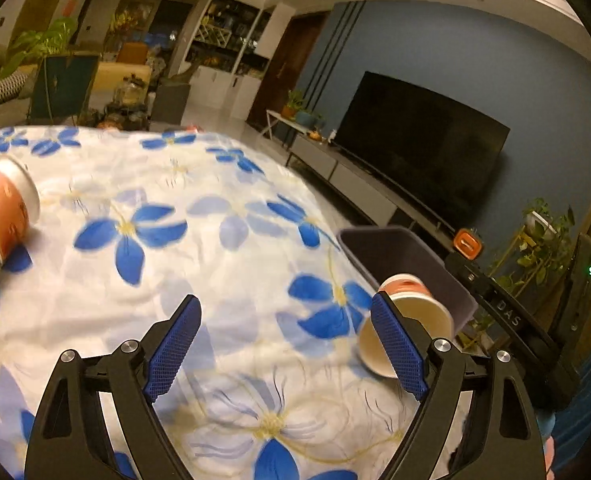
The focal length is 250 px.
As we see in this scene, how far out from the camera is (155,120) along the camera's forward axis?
154.8 centimetres

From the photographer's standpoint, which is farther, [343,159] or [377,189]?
[343,159]

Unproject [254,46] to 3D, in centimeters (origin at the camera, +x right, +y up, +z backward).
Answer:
(-71.2, 350.0, -333.7)

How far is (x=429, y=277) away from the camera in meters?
0.435

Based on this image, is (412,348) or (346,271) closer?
(412,348)

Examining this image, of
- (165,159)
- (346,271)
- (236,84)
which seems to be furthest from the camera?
(236,84)

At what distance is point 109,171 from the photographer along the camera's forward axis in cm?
22.8

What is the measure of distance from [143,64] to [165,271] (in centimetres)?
311.4

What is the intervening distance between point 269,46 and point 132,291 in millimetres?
4688

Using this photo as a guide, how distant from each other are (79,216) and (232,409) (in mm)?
205

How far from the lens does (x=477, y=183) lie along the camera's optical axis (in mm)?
1244

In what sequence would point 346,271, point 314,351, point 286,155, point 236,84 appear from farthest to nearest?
point 236,84
point 286,155
point 346,271
point 314,351

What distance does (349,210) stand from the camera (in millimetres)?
2094

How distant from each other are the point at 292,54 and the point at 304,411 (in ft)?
13.893

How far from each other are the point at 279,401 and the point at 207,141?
1.325 feet

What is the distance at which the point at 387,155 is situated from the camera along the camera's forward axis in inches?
71.02

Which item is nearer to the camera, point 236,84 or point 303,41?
point 303,41

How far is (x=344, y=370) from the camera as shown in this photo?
0.154 m

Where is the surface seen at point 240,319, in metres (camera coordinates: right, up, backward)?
(-0.037, -0.053, -0.154)

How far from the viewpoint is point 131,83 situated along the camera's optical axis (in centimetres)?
61.0

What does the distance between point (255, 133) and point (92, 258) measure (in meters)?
3.556

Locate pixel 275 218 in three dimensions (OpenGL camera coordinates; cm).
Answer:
(-2.2, 2.3, -25.8)

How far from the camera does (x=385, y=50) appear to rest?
1788 mm
